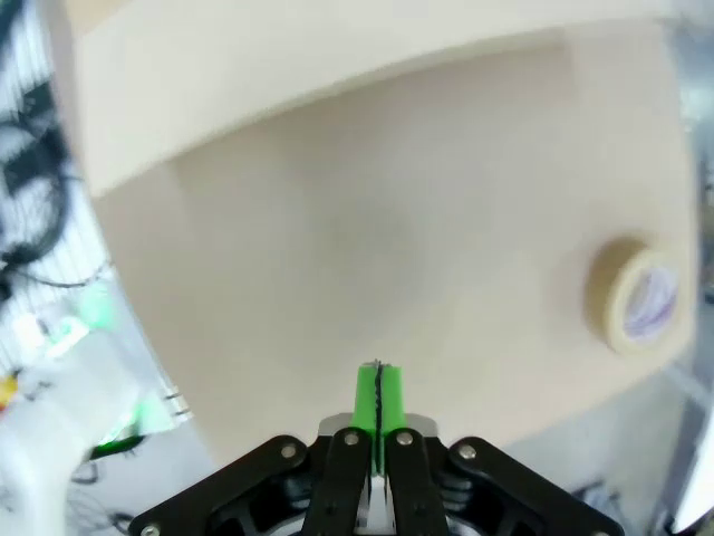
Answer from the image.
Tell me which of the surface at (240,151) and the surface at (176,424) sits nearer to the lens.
The surface at (240,151).
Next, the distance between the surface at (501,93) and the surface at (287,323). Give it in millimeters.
Somewhere around 270 mm.
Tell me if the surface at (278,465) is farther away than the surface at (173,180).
Nope
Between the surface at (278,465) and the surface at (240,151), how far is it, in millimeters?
It comes to 266 mm.
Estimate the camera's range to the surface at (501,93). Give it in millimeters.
301 mm.
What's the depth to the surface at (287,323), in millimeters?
That's 347 mm.
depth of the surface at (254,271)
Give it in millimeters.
331 mm from the camera.
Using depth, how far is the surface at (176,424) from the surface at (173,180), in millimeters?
roughly 395 mm
